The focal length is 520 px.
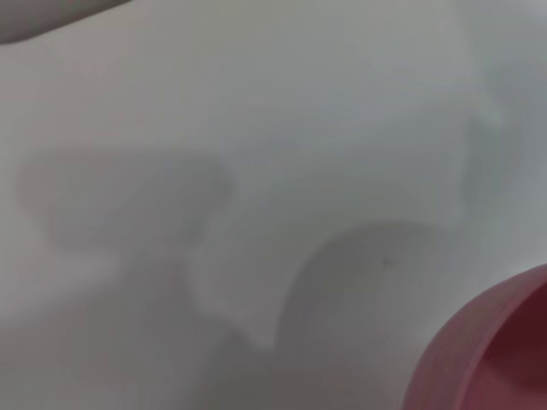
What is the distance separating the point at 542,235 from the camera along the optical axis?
0.296 meters

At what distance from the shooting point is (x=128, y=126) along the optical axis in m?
0.271

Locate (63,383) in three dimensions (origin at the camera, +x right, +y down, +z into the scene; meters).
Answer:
(-0.087, 0.076, 0.224)

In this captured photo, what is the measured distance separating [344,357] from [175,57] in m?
0.183

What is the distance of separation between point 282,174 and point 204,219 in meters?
0.049

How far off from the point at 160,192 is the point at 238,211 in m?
0.040

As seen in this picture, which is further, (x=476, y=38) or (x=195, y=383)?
(x=476, y=38)

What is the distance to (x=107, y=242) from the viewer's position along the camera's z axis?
0.249 m

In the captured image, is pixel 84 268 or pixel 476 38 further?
pixel 476 38

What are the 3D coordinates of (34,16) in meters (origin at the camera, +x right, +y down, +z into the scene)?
(-0.128, -0.105, 0.288)

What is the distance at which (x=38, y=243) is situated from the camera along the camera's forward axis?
24.3cm

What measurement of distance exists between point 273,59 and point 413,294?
0.153m

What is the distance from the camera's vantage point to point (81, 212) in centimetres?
25.1

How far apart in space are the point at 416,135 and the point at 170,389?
7.55 inches

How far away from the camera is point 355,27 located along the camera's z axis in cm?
32.2

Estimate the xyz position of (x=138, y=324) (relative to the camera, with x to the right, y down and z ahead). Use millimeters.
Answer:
(-59, 53, 238)

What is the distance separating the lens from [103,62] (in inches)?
11.07

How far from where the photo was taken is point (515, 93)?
1.076ft

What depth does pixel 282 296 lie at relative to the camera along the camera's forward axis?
0.256 metres

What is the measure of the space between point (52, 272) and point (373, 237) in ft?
0.521
